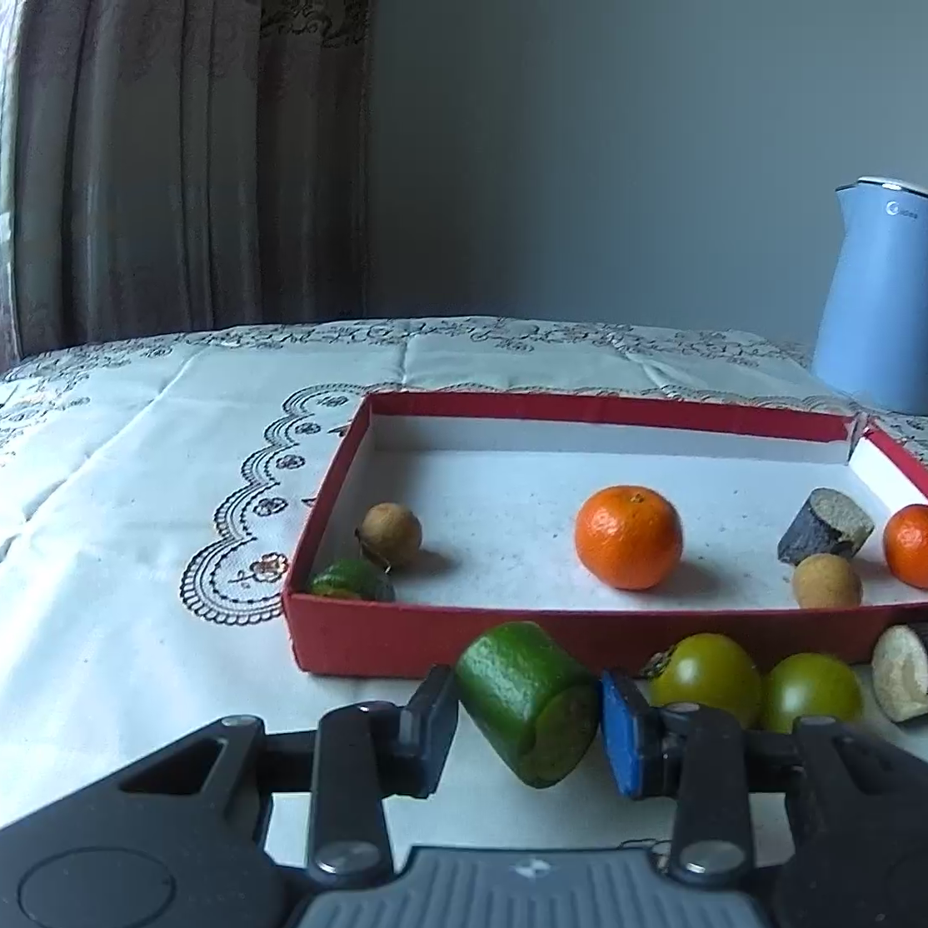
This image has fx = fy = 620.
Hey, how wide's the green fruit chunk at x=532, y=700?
2.8 cm.

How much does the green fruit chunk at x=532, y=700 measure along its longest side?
3.9 cm.

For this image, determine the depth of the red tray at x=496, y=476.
32.7 cm.

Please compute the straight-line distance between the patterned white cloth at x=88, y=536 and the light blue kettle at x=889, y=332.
65.1 cm.

